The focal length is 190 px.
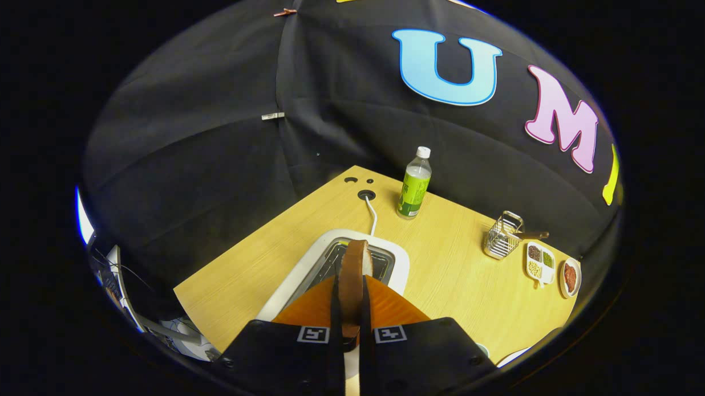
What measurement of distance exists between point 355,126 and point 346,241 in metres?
0.569

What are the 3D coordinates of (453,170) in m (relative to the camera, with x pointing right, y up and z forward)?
(0.326, 0.106, 0.540)

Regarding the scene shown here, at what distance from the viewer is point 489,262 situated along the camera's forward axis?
35.5 centimetres

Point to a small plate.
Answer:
[570,277]

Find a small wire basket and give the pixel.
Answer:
(501, 237)

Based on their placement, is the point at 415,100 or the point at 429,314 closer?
the point at 429,314

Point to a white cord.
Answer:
(374, 215)

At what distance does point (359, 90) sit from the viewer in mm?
554

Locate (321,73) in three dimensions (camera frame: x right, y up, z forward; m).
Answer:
(-0.121, 0.560, 0.570)

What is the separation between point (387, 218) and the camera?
0.496 metres

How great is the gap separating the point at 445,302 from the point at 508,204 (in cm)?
44.1

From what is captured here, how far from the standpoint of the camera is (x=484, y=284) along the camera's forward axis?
30.4 cm

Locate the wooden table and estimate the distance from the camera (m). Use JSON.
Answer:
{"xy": [450, 276], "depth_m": 0.335}

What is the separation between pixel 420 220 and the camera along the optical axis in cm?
49.0

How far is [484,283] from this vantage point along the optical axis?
30.5cm

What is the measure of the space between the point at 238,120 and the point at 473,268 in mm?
917

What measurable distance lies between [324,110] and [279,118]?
0.209 metres

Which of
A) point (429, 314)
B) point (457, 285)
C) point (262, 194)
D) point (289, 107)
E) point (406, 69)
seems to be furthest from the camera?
point (262, 194)

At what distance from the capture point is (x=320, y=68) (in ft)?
1.807

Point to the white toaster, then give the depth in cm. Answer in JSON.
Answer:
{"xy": [402, 258], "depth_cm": 19.8}

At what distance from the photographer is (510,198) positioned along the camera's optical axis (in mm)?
452

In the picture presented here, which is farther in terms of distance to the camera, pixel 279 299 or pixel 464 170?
pixel 464 170

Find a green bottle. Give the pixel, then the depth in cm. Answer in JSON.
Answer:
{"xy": [414, 185], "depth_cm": 42.0}
